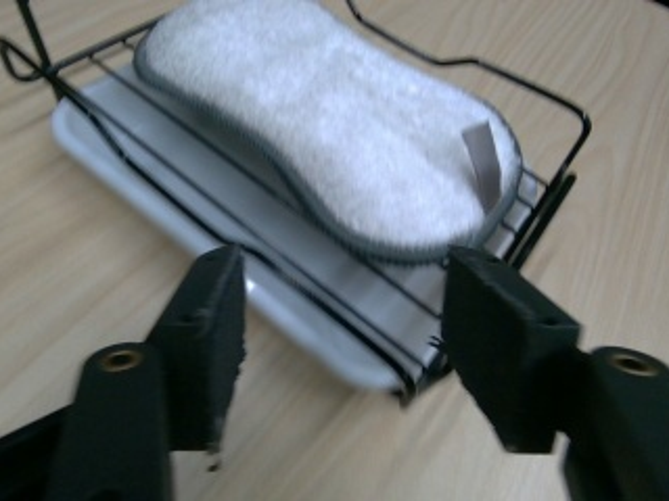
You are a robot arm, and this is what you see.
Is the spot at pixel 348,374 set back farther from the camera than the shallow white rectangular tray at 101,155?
Nope.
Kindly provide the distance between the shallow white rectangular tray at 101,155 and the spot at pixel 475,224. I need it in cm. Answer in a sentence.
In the real scene, the shallow white rectangular tray at 101,155 and the spot at pixel 475,224 are separated by 15.0cm, point to point.
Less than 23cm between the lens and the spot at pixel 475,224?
Yep.
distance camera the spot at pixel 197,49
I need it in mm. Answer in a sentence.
From the lens, the spot at pixel 197,49 is about 183mm away.
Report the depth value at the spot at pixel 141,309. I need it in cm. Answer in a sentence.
Relative to the camera, the spot at pixel 141,309 sits at a depth of 16.9cm.
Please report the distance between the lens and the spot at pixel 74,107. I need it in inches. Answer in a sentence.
The camera sees the spot at pixel 74,107 at a depth of 7.6in.
